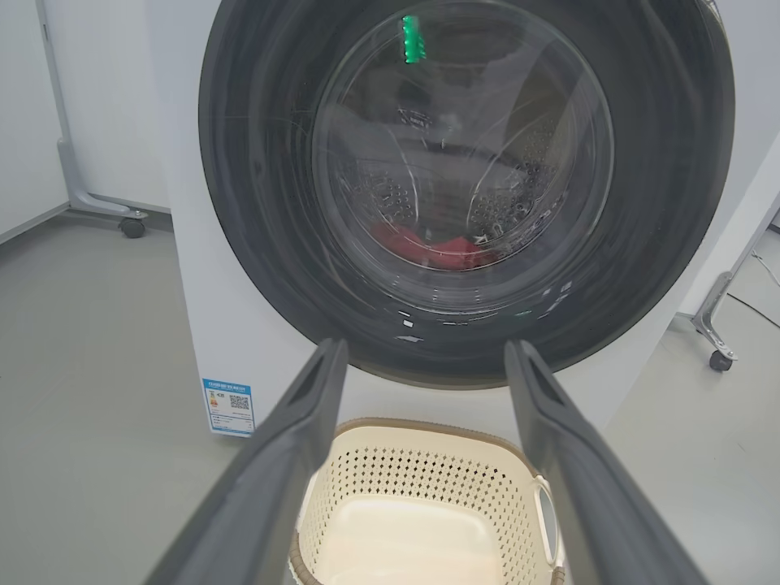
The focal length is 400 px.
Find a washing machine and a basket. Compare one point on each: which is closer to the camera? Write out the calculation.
Washing machine: at (445, 159), depth ~ 41.2 cm
Basket: at (420, 513), depth ~ 53.8 cm
Comparison: 41.2 < 53.8
Closer to the camera: washing machine
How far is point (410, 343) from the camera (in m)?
0.423
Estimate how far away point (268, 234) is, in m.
0.367
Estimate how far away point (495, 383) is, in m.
0.447
